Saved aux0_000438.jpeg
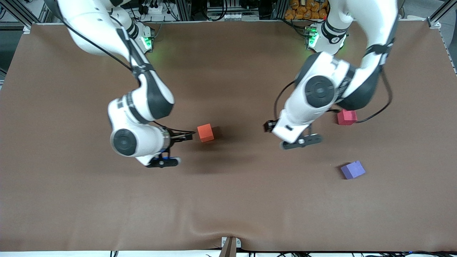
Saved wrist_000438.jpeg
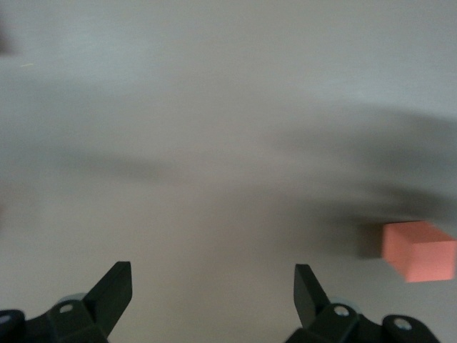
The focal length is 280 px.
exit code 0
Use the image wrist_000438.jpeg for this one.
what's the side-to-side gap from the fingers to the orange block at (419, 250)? 9.9 inches right, more or less.
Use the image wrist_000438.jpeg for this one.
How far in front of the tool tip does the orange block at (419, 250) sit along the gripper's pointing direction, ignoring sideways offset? The orange block at (419, 250) is 7.2 inches ahead.
